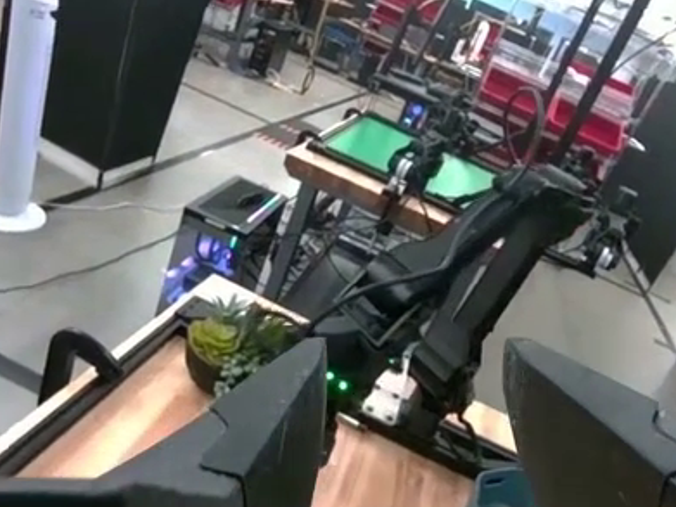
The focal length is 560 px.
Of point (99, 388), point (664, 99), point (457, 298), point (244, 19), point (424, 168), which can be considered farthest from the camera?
point (244, 19)

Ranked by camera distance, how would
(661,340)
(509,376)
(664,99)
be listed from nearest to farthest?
1. (509,376)
2. (661,340)
3. (664,99)

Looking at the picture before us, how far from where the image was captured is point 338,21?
5836 millimetres

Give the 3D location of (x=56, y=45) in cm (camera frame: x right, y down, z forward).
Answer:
(-143.3, -105.8, 295.6)

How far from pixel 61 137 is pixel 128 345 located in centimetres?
281.3

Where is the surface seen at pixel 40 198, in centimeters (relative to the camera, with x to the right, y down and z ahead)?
(-139.7, -25.9, 271.9)

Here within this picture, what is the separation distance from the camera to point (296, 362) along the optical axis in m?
0.091

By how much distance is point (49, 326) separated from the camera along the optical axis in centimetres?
198.7

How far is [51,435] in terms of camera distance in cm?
59.0

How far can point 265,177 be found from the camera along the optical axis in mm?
4056

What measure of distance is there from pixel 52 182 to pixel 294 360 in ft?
10.399

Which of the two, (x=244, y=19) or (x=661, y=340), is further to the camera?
(x=244, y=19)

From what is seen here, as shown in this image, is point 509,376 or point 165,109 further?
point 165,109

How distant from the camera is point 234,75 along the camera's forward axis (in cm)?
614.8

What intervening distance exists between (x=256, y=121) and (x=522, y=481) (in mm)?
4723

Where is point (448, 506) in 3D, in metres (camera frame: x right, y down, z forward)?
(0.142, 0.323, 0.698)

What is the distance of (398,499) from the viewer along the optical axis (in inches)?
26.76

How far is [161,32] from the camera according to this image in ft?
9.856

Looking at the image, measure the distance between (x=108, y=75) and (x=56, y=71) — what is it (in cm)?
31.5

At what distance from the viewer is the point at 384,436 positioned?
30.27 inches

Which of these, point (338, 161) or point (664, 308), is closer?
point (338, 161)

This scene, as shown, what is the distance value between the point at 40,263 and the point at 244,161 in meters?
2.049

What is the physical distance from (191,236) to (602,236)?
1346 mm
